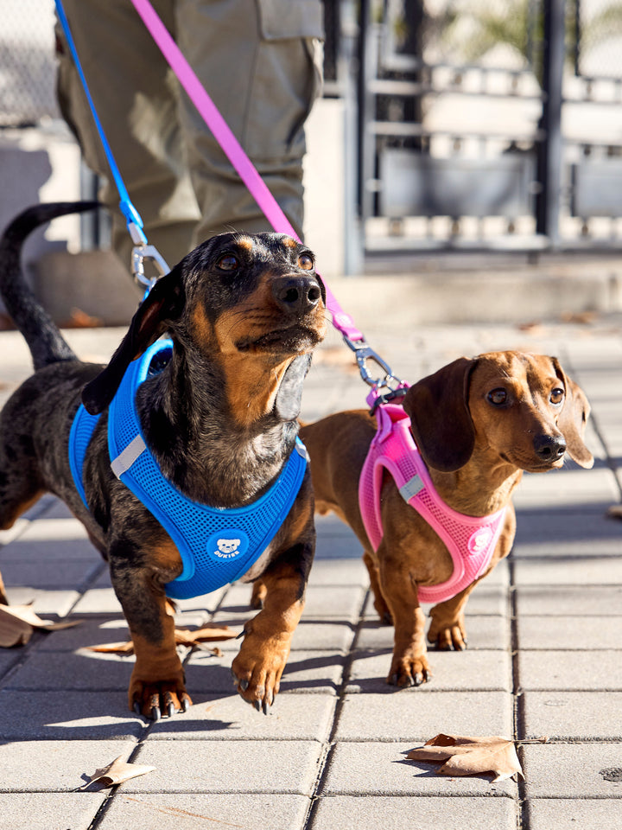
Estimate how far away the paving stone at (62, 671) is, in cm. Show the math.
Endpoints: (18, 668), (132, 668)
True size ~ 30.9 cm
Size in pixels = 132 - 18 = 114 px
Focal length ~ 1040 px
Distance from the camera = focal length * true size / size in pixels = 1040 * 30.9 / 114 = 281.9 cm
